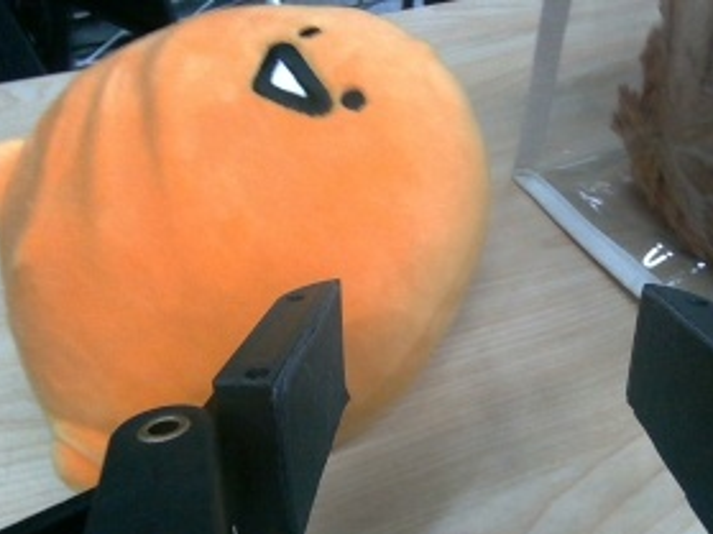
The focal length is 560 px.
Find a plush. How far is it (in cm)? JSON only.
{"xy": [205, 192], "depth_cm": 12.2}
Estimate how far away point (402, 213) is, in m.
0.13
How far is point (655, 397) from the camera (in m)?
0.09
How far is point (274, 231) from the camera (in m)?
0.12
